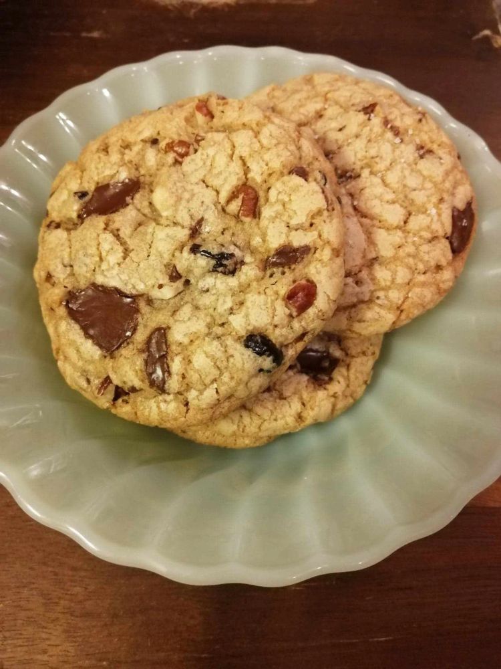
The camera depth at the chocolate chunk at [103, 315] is 19.8 cm.
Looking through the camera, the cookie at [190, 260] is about 19.4 cm away.
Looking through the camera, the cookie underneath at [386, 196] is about 21.5 cm away.
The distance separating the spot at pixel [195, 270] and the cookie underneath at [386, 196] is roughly 6.5 cm.
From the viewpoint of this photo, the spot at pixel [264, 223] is 19.3 cm away.
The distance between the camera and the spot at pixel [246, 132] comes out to 20.1 cm.
